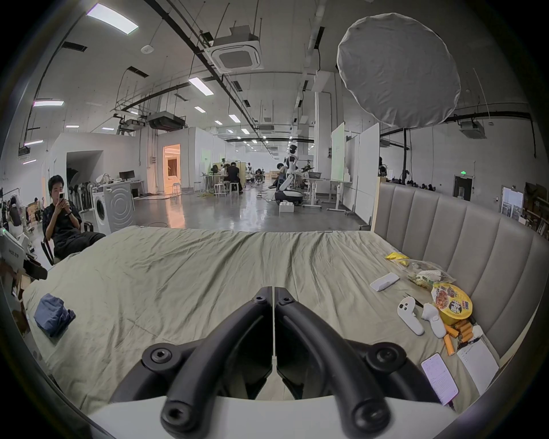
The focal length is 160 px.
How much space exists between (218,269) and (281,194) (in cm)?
354.3

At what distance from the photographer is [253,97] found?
5988 millimetres

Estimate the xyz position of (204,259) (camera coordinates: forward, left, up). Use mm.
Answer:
(657, 310, -177)

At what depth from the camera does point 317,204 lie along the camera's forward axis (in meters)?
4.375

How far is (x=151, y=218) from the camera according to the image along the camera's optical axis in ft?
10.138

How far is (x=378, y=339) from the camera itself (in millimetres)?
283

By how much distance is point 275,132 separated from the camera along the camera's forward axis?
688.6 cm

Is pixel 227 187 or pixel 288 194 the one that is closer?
pixel 288 194

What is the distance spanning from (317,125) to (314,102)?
1498mm

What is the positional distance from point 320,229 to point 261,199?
2.762 metres

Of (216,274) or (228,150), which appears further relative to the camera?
(228,150)

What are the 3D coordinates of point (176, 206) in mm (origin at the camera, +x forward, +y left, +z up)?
(4155, 2838, 383)

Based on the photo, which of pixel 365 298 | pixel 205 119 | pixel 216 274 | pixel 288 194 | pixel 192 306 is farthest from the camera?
pixel 205 119

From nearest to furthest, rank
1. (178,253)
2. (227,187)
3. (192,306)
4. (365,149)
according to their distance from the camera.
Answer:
(192,306) < (178,253) < (365,149) < (227,187)

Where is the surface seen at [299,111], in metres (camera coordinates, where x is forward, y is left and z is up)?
(6.188, -1.126, 4.883)

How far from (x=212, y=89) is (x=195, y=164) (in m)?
3.436

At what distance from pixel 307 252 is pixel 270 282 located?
0.919 feet

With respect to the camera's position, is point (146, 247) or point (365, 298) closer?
point (365, 298)

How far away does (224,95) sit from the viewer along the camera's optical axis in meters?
5.261

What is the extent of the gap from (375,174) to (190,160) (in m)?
6.877

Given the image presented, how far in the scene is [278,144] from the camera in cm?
671.0

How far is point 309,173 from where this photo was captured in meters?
3.928

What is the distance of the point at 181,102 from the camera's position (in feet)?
16.962
